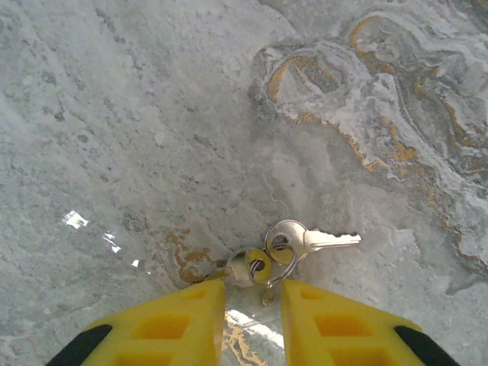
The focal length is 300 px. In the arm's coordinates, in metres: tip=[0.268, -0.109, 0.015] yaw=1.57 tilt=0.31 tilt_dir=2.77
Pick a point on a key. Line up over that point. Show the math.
Key: at (306, 240)
Spot straight below the gripper: (251, 292)
Offset right in the image ≈ 0.017 m
Offset up in the image ≈ 0.017 m
Image right, in the arm's axes = (cos(yaw), sin(yaw)) = (cos(1.57), sin(1.57)) = (0.001, 1.000)
Image up, in the arm's axes = (-sin(yaw), cos(yaw)) = (-1.000, 0.001)
Move = offset right * image right + offset up * image up = 0.017 * (0.001, 1.000) + 0.017 * (-1.000, 0.001) = (-0.017, 0.017) m
Target = tip + move = (0.268, -0.109) + (-0.017, 0.017) = (0.251, -0.092) m
Length of the move = sqrt((-0.017)^2 + 0.017^2) = 0.024 m
Lined up to begin with (within 0.02 m)? 0.024 >= 0.02, so no
